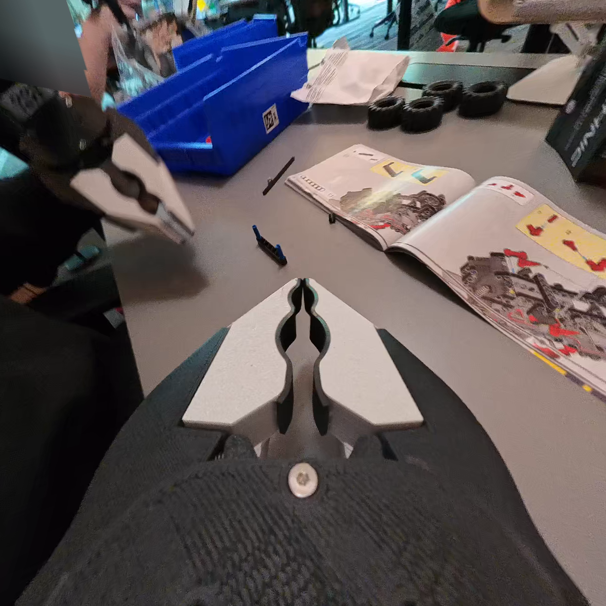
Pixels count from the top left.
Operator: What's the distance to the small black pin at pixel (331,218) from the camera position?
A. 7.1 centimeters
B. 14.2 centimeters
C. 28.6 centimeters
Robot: C.
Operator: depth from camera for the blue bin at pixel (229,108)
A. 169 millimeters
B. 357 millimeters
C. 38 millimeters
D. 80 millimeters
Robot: B.
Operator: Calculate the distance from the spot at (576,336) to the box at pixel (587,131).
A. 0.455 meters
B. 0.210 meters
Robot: B.
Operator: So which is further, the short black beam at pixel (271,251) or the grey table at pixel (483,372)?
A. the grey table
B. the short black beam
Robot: B.
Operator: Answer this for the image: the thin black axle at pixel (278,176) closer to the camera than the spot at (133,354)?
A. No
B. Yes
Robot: A.
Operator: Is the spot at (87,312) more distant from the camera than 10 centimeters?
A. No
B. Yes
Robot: B.
